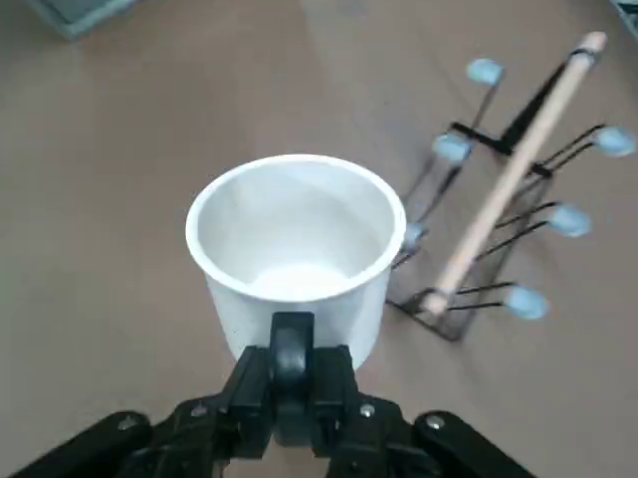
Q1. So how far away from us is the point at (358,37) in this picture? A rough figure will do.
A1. 51 cm

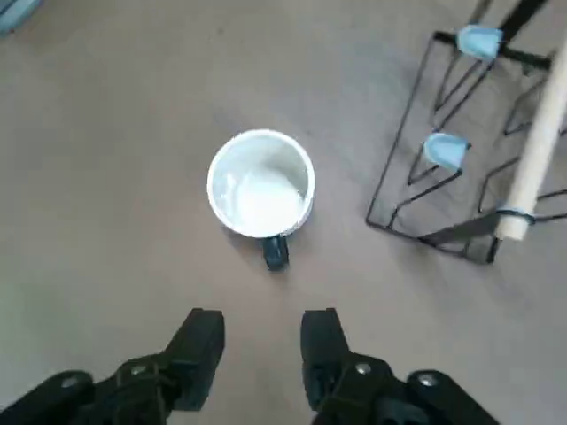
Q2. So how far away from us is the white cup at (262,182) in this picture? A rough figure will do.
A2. 38 cm

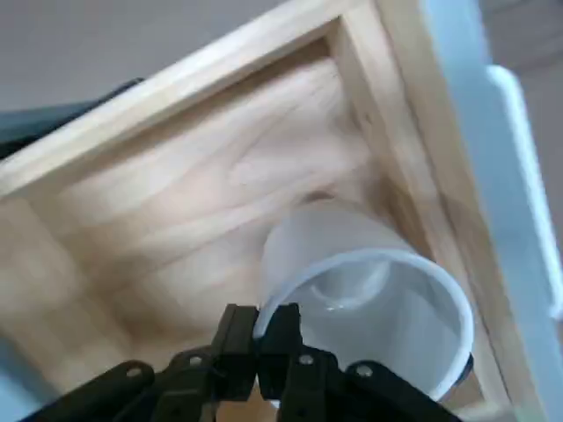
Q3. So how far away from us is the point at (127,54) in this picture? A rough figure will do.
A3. 39 cm

